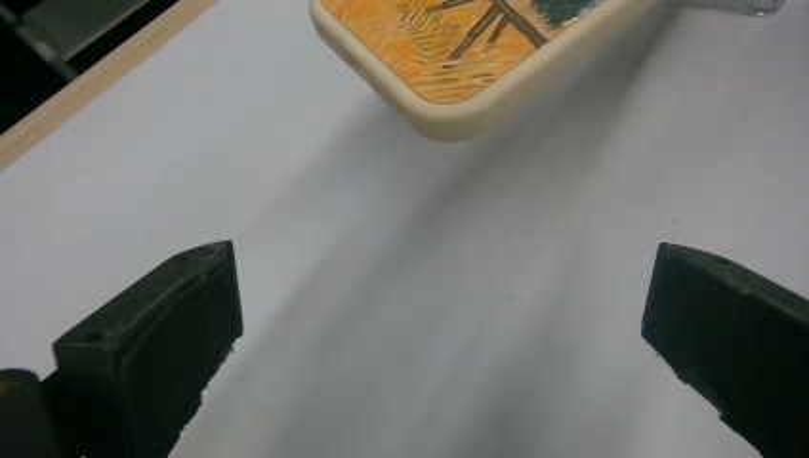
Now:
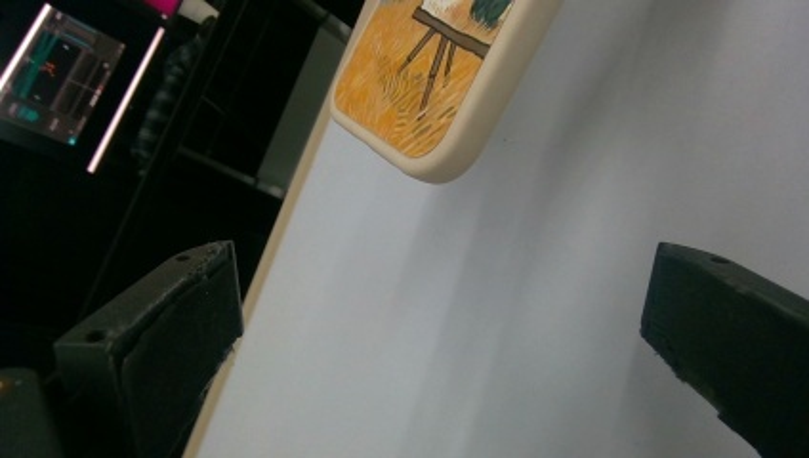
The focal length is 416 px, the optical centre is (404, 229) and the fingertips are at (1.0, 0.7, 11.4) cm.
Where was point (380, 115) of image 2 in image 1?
[391, 41]
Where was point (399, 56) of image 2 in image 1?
out of view
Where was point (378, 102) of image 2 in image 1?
[392, 26]
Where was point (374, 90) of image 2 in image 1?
[388, 13]
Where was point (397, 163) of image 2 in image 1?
[400, 98]
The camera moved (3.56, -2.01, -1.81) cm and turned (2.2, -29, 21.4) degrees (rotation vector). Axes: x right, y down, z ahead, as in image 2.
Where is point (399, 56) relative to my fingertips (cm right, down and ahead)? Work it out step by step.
Match in image 1: out of view, so can't triangulate
Depth by eye: about 13.2 cm
Right of the camera = (x - centre x) * depth / focal length = (399 - 404) * 13.2 / 416 = -0.2 cm
Down from the camera = (y - centre y) * depth / focal length = (56 - 229) * 13.2 / 416 = -5.5 cm
Offset = (right, down, depth) - fingertips = (-0.2, -5.5, 13.2) - (1.0, 0.7, 11.4) = (-1.2, -6.2, 1.8) cm
Between the fingers? no
